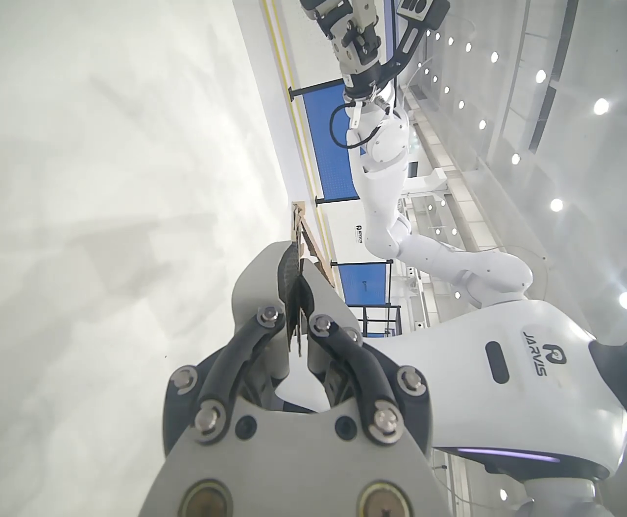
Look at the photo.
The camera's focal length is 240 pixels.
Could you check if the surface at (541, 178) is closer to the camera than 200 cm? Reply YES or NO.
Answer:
NO.
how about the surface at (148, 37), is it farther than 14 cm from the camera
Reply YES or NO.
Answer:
YES.
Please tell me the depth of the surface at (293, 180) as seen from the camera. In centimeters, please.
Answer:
Around 269.7 cm.
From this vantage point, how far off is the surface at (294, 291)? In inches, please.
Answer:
Around 4.5 in.
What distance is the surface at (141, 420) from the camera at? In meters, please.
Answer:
Around 0.243 m.
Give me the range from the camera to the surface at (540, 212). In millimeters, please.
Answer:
Around 3611 mm.
